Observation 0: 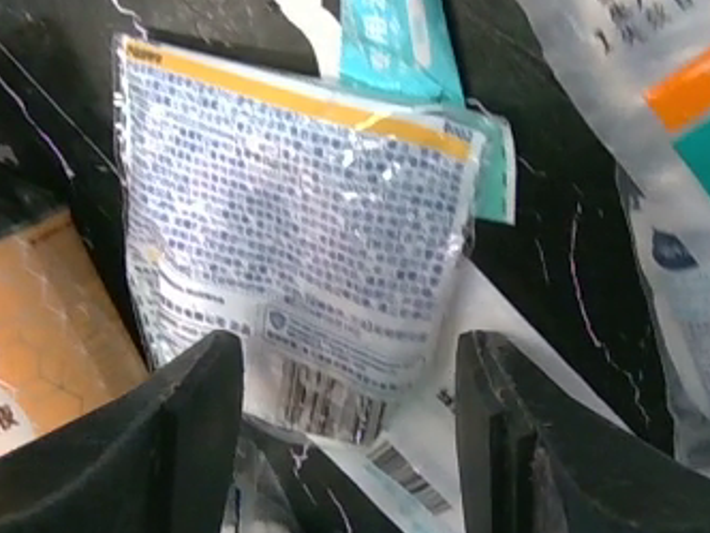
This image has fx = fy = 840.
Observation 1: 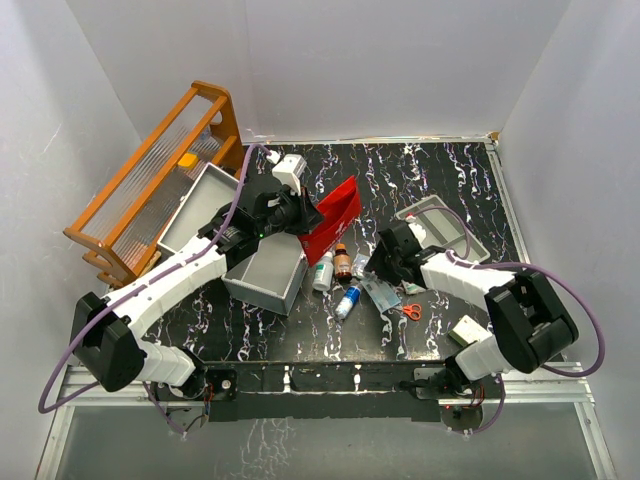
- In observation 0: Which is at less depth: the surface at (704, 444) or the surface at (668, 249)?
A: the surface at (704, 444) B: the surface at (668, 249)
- B: the surface at (668, 249)
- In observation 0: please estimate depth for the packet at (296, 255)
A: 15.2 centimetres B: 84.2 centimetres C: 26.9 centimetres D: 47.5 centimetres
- A: 15.2 centimetres
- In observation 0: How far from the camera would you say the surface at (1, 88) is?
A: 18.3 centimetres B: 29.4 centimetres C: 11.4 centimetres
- A: 18.3 centimetres
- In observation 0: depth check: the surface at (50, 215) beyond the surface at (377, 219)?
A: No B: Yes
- B: Yes
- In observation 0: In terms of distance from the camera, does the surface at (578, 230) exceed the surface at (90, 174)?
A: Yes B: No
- B: No
